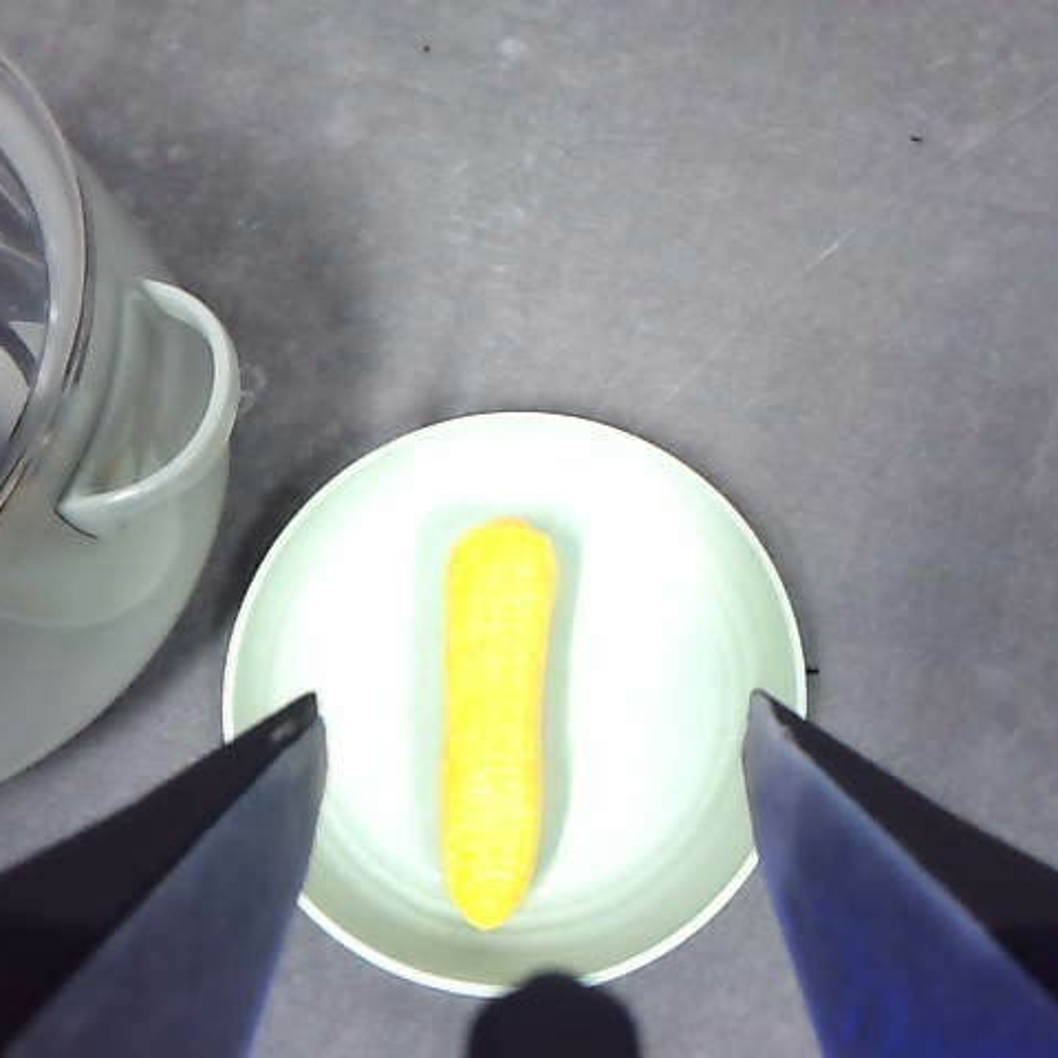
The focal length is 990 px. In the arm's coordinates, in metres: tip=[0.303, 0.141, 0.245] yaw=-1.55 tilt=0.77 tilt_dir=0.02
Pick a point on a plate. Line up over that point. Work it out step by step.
Plate: at (697, 574)
Where the gripper would land: (531, 850)
Error right in the image: about 0.061 m
Error up in the image: about 0.099 m
Image right, in the arm's axes = (cos(yaw), sin(yaw)) = (cos(-1.55), sin(-1.55)) = (0.021, -1.000)
Image up, in the arm's axes = (-sin(yaw), cos(yaw)) = (1.000, 0.021)
Move = error right * image right + error up * image up = 0.061 * (0.021, -1.000) + 0.099 * (1.000, 0.021) = (0.100, -0.059) m
Target = tip + move = (0.303, 0.141) + (0.100, -0.059) = (0.403, 0.082) m
Distance to move = sqrt(0.100^2 + (-0.059)^2) = 0.116 m
Lined up already (within 0.02 m)? 0.116 >= 0.02, so no
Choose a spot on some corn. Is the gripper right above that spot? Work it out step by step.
Corn: at (501, 715)
Where the gripper would land: (531, 850)
Error right in the image: about -0.010 m
Error up in the image: about 0.041 m
Image right, in the arm's axes = (cos(yaw), sin(yaw)) = (cos(-1.55), sin(-1.55)) = (0.021, -1.000)
Image up, in the arm's axes = (-sin(yaw), cos(yaw)) = (1.000, 0.021)
Move = error right * image right + error up * image up = -0.010 * (0.021, -1.000) + 0.041 * (1.000, 0.021) = (0.041, 0.011) m
Target = tip + move = (0.303, 0.141) + (0.041, 0.011) = (0.344, 0.152) m
Distance to move = sqrt(0.041^2 + 0.011^2) = 0.042 m
Lined up (within 0.02 m)? 0.042 >= 0.02, so no
